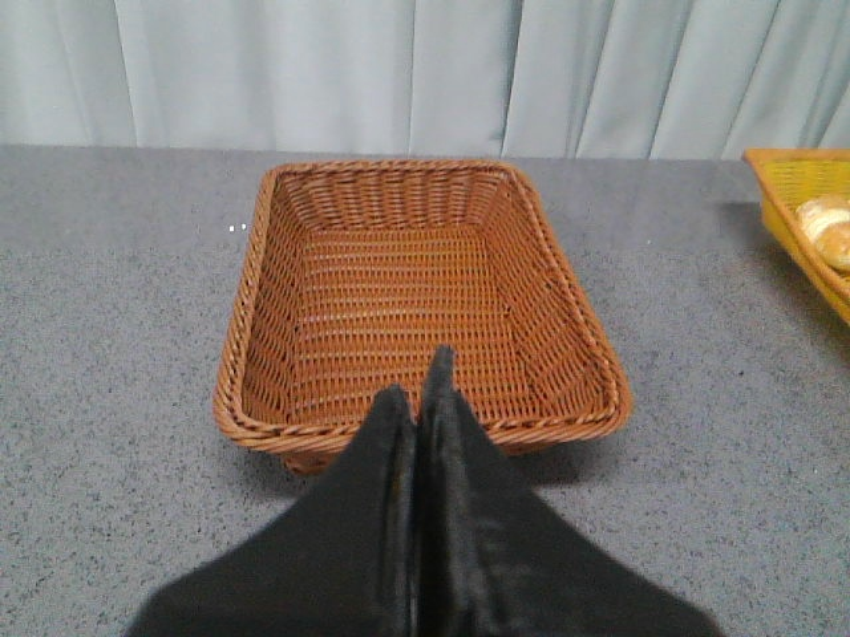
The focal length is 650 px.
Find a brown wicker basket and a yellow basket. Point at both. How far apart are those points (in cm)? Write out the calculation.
Brown wicker basket: pixel (379, 262), depth ≈ 58.2 cm
Yellow basket: pixel (792, 175), depth ≈ 65.8 cm
Difference across the image ≈ 41.9 cm
Depth difference = 65.8 - 58.2 = 7.6 cm
Straight-line distance = √(difference across the image² + depth difference²) = √(41.9² + 7.6²) = 42.6 cm
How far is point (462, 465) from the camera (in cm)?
8.8
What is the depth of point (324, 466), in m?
0.398
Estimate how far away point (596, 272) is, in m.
0.608
